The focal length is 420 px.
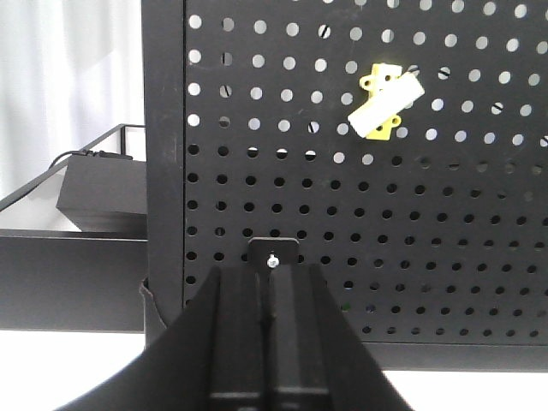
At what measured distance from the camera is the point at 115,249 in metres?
0.275

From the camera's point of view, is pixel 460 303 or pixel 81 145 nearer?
pixel 460 303

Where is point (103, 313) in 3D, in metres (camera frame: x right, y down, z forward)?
(-0.111, 0.087, 0.290)

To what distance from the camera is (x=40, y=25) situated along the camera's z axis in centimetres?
86.9

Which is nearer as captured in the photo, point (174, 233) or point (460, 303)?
point (174, 233)

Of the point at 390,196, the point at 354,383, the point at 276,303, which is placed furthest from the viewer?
the point at 390,196

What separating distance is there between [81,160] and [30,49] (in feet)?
2.431

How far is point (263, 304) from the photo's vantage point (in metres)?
0.097

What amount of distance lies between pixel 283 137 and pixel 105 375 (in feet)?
0.614

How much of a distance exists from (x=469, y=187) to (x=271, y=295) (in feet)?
0.598

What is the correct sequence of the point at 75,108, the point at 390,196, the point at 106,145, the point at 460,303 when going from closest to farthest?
the point at 390,196
the point at 460,303
the point at 106,145
the point at 75,108

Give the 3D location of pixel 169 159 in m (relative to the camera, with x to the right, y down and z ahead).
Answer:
(-0.051, -0.015, 0.224)

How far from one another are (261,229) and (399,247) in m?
0.082

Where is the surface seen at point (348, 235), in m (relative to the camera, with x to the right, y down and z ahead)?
(0.048, 0.028, 0.244)

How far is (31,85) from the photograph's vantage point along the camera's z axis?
910mm

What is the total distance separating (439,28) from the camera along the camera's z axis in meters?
0.211

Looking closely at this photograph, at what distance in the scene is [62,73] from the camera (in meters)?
0.886

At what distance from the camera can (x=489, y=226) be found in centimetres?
24.6

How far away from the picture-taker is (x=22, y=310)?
11.25 inches

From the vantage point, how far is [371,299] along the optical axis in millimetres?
260

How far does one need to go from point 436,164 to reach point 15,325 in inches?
11.43

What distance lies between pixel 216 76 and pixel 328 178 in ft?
0.266
